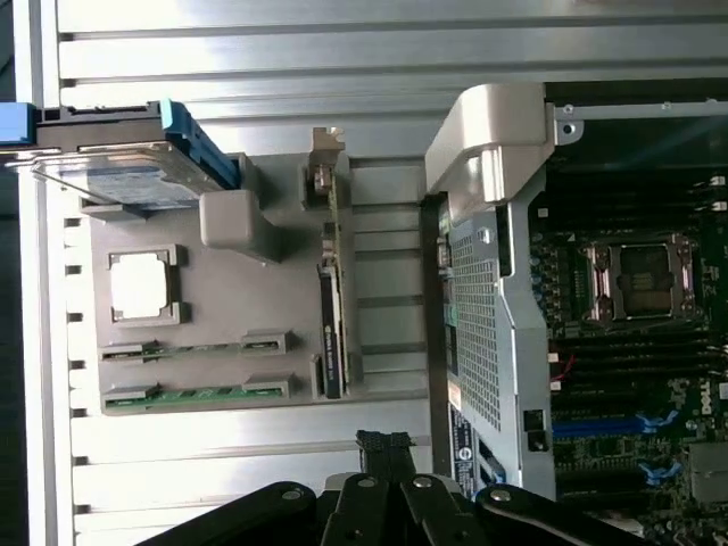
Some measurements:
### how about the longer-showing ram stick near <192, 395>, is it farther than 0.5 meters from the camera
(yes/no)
No

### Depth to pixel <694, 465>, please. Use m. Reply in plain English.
Estimated at 0.361 meters.

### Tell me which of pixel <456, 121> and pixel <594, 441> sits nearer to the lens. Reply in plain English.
Pixel <456, 121>, I think.

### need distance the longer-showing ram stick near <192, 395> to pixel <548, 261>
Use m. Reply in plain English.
Roughly 0.306 meters.

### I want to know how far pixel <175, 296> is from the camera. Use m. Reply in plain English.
The camera is 0.367 meters from pixel <175, 296>.

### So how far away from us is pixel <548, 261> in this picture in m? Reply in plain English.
Looks like 0.367 meters.

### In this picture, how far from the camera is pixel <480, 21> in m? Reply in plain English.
Roughly 0.394 meters from the viewpoint.

